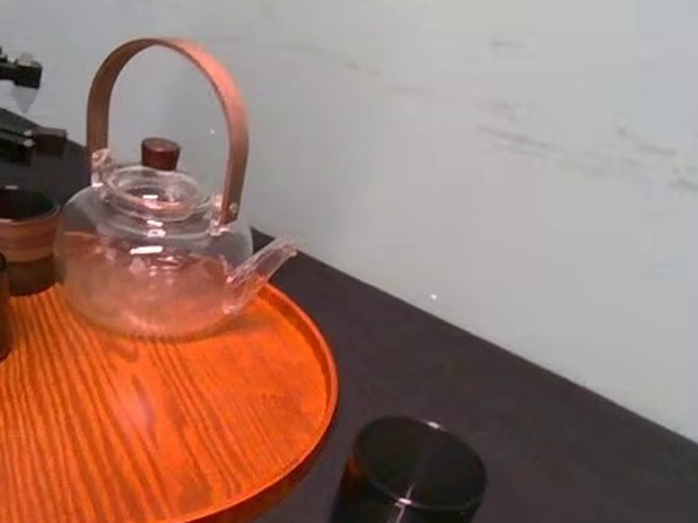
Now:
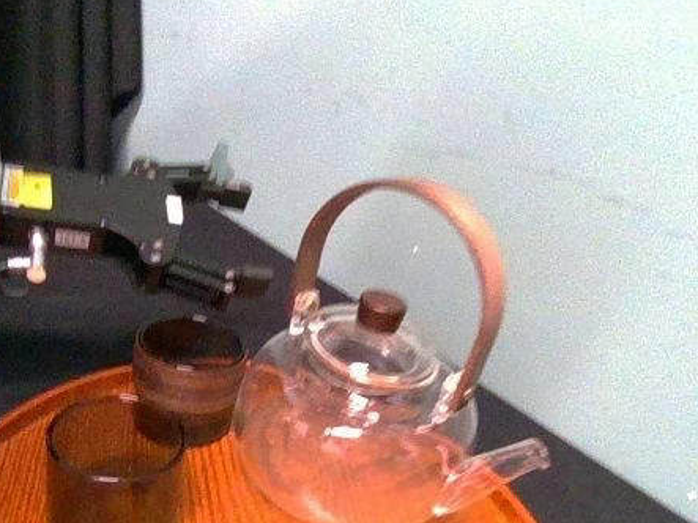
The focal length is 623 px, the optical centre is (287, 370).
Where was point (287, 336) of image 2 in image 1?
[90, 190]
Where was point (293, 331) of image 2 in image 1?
[95, 185]
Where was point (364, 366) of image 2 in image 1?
[154, 197]
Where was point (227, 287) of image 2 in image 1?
[27, 142]
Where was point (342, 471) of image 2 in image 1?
[148, 286]
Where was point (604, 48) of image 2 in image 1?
out of view
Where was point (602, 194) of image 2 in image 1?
[344, 62]
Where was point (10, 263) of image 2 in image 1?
out of view
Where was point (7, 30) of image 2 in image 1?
out of view
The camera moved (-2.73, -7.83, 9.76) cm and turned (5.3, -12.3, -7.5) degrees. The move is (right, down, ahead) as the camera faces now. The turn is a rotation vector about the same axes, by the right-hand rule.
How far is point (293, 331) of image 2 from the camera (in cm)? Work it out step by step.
Same point in image 1: (95, 185)
Lens distortion: small
Corrected for the turn = (95, 185) rotated by (-5.3, 12.3, 7.5) degrees = (257, 238)
Disparity in y = 238 − 331 = -93 px
Pixels from centre = 238 − 370 = -132 px
Depth = (focal length × move down − pixels from centre × move ahead) ÷ disparity = (623 × (-7.83) − (-132) × 9.76) ÷ (-93) = (-4878.09 − (-1288.32)) ÷ (-93) = -3589.77 ÷ (-93) = 38.6 cm
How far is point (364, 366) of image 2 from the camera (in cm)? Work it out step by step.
Same point in image 1: (154, 197)
Lens distortion: small
Corrected for the turn = (154, 197) rotated by (-5.3, 12.3, 7.5) degrees = (310, 254)
Disparity in y = 254 − 366 = -112 px
Pixels from centre = 254 − 370 = -116 px
Depth = (focal length × move down − pixels from centre × move ahead) ÷ disparity = (623 × (-7.83) − (-116) × 9.76) ÷ (-112) = (-4878.09 − (-1132.16)) ÷ (-112) = -3745.93 ÷ (-112) = 33.4 cm
